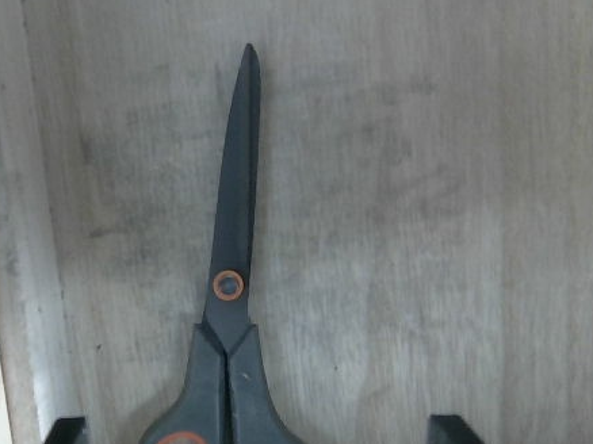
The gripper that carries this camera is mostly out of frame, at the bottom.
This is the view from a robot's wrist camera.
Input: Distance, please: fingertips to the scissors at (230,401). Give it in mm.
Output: approx. 64 millimetres
